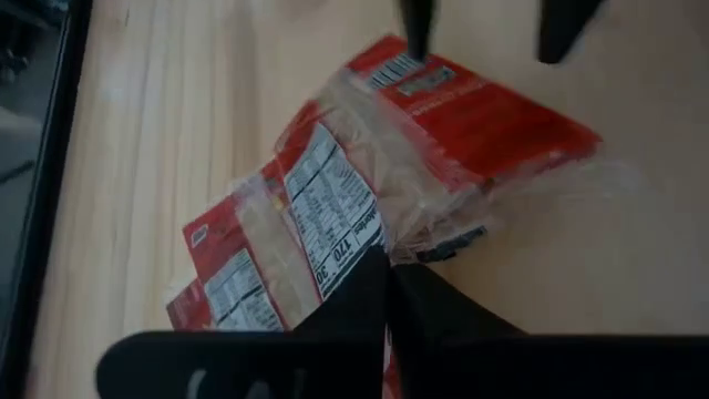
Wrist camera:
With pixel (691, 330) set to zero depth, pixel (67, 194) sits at twenty-four centimetres.
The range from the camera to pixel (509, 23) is nineteen centimetres.
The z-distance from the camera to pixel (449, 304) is seven centimetres.
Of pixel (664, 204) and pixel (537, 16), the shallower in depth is pixel (664, 204).
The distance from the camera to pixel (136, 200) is thirty-one centimetres.
